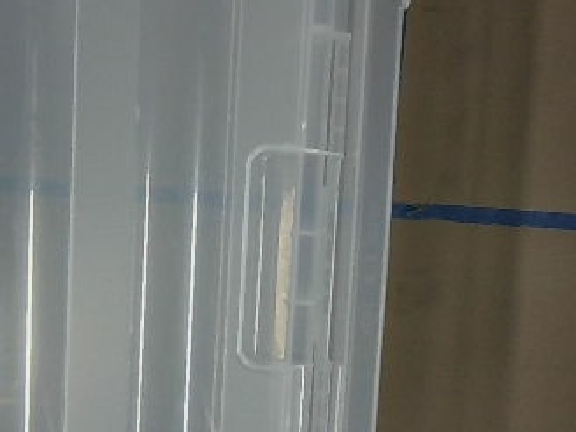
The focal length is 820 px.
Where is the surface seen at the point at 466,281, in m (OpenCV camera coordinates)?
(0.108, 0.040, 0.496)

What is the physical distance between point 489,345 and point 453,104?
0.148 metres

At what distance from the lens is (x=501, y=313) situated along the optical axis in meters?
0.499

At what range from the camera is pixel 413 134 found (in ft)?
1.594

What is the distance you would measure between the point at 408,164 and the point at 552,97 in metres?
0.093

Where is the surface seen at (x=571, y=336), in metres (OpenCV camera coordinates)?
(0.173, 0.074, 0.502)

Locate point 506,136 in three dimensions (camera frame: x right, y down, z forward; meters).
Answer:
(0.130, -0.047, 0.488)

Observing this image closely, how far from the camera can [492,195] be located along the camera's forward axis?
492mm

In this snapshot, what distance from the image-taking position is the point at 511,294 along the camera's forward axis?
0.498m

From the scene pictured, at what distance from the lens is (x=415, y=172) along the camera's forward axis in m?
0.488

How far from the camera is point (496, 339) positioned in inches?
19.72

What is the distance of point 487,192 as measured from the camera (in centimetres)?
49.1

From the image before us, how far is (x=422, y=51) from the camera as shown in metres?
0.481

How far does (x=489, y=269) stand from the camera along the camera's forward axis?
49.6 centimetres
